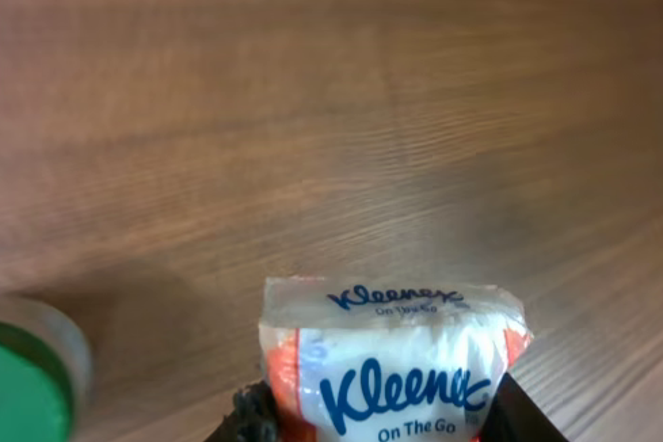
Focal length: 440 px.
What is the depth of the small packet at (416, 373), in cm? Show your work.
True size ≈ 3.9 cm
Edge pixels: (267, 373), (503, 373)
Apparent size = 503 − 267 = 236 px
Depth = focal length × true size / apparent size = 440 × 3.9 / 236 = 7.3 cm
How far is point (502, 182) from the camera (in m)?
0.341
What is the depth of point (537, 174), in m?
0.361
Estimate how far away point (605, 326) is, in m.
0.401
